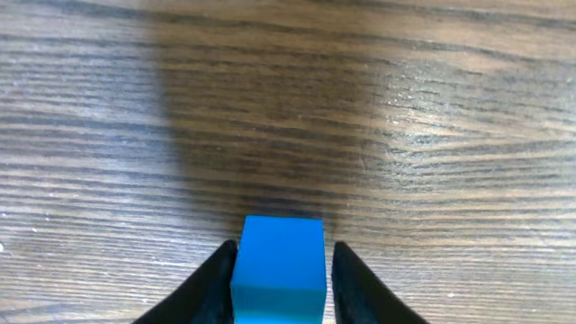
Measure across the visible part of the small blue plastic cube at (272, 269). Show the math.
Actual size ≈ 2.4 cm
Endpoints: (234, 269), (325, 269)
Size in pixels = 325 - 234 = 91 px
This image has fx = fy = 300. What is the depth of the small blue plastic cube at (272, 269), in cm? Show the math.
Depth = focal length · actual size / size in pixels = 300 · 2.4 / 91 = 7.9 cm
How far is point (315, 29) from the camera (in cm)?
6.9
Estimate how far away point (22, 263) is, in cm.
11.8
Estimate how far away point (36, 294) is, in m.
0.129
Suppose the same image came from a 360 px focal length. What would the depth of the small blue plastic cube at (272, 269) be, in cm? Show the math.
Depth = focal length · actual size / size in pixels = 360 · 2.4 / 91 = 9.5 cm
